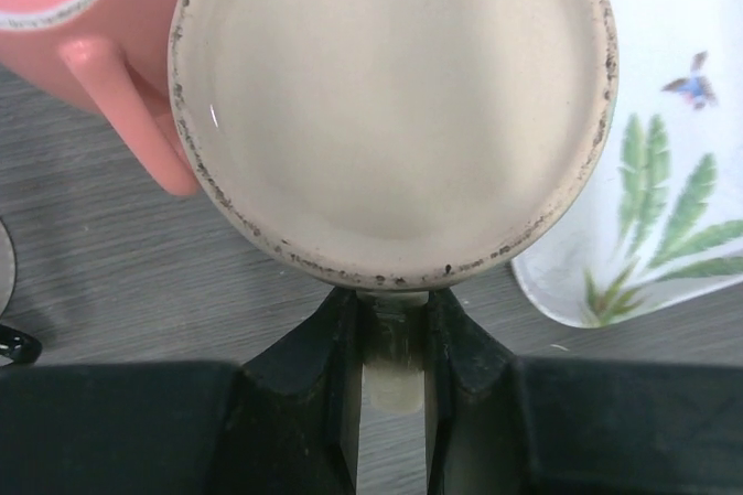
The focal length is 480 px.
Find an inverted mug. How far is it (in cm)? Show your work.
Location: (388, 109)
Opposite edges: (204, 189), (581, 189)
Size in the image = 581 - 204 = 377 px
Real size ≈ 6.0 cm
Distance = focal length × real size / size in the image = 480 × 6.0 / 377 = 7.6 cm
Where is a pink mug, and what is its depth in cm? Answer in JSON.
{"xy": [75, 43], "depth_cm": 13.8}
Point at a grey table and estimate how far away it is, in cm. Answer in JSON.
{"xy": [129, 287], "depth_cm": 23.5}
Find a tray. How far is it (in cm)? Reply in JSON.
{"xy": [704, 33], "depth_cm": 25.9}
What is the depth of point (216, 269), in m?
0.240
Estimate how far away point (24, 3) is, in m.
0.130
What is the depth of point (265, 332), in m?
0.245
